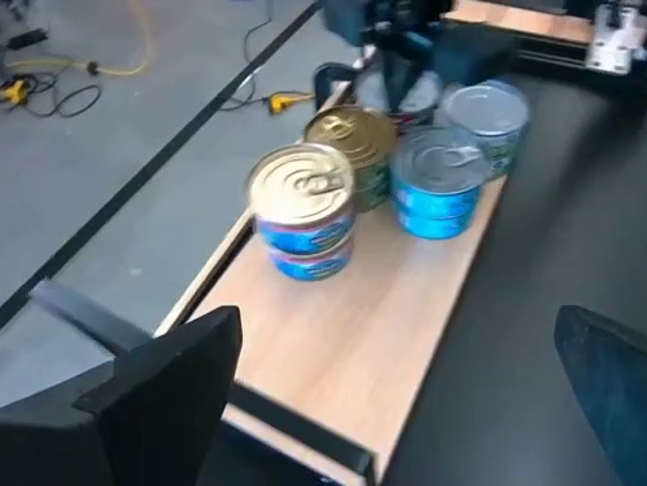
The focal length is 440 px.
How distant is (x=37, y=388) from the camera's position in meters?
1.282

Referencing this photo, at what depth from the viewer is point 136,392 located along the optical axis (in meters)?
0.067

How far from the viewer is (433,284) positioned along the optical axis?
374 mm

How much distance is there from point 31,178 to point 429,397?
6.334ft

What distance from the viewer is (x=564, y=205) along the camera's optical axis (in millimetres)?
457

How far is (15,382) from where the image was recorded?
1.297 meters

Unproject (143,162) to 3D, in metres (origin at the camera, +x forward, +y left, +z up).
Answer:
(1.789, 0.706, 0.317)

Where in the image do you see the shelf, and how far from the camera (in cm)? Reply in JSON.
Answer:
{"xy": [396, 336], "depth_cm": 35.0}

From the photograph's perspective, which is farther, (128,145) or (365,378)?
(128,145)

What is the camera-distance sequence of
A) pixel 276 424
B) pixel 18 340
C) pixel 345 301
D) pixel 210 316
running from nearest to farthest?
1. pixel 210 316
2. pixel 276 424
3. pixel 345 301
4. pixel 18 340

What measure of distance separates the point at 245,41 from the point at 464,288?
85.94 inches

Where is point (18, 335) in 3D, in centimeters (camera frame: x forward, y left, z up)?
(138.9, 91.9, -28.0)

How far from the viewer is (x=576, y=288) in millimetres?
400

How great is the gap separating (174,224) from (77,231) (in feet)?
1.137

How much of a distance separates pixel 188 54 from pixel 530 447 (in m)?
2.333

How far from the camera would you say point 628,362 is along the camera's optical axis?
76 mm

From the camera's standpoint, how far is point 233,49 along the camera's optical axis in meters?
2.215

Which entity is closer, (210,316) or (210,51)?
(210,316)
